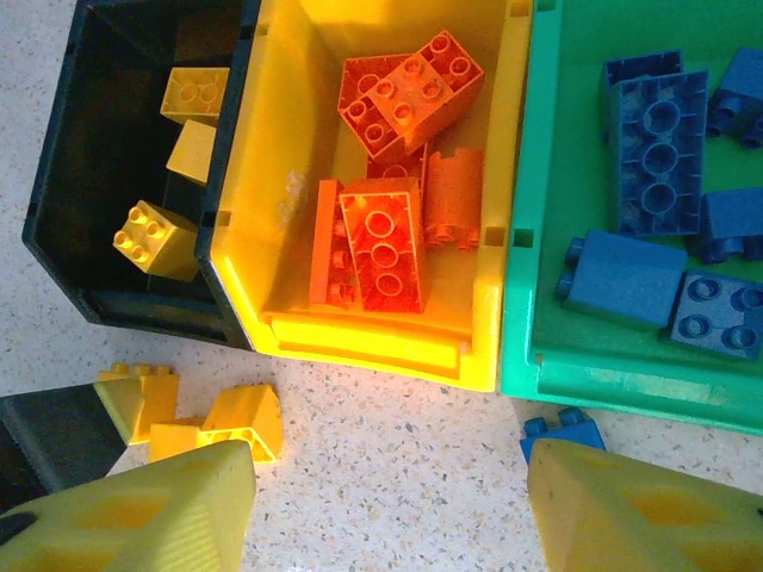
<question>Is the gripper on the left-hand side of the black container seen at (60, 179)?
[A] Yes
[B] No</question>
<answer>B</answer>
<question>which way does the green container seen at (535, 238) need to move to get to the black container seen at (60, 179)? left or right?
[A] left
[B] right</question>
<answer>A</answer>
<question>From the camera's view, to reach the green container seen at (535, 238), which way must the yellow container seen at (370, 344) travel horizontally?
[A] right
[B] left</question>
<answer>A</answer>
<question>Relative to the camera, is the black container seen at (60, 179) closer or farther than the green container seen at (535, 238)?
[A] farther
[B] closer</question>
<answer>A</answer>
<question>The yellow container seen at (370, 344) remains still. In the picture, must the green container seen at (535, 238) travel down or up to get to it?
[A] down
[B] up</question>
<answer>A</answer>
<question>In this photo, which way must the black container seen at (60, 179) travel vertically to reach the yellow container seen at (370, 344): up or down?
[A] down
[B] up</question>
<answer>A</answer>
<question>Would the gripper fingertips overshoot the yellow container seen at (370, 344) given a forward move of 5 cm?
[A] Yes
[B] No</question>
<answer>B</answer>
